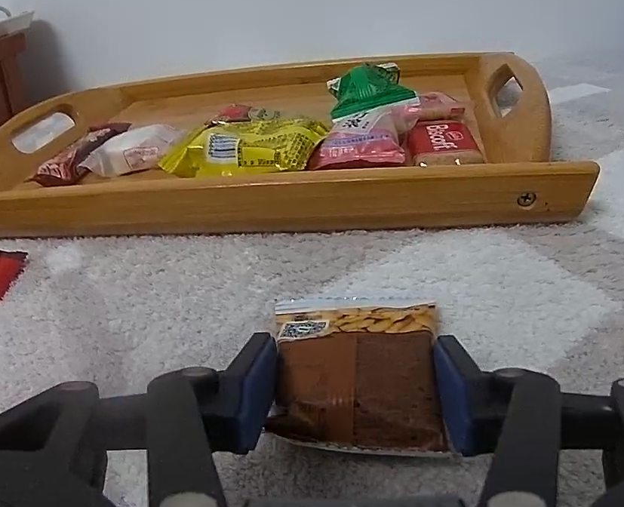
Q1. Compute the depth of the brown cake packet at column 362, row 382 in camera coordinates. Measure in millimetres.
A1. Depth: 128 mm.

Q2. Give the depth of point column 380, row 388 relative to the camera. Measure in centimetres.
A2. Estimated at 12.7 cm.

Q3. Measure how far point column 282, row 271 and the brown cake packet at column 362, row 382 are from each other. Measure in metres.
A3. Just about 0.109 m.

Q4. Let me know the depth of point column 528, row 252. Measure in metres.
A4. The depth is 0.218 m.

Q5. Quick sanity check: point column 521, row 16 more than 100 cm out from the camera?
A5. no

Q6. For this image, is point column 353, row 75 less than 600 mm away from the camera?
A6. yes

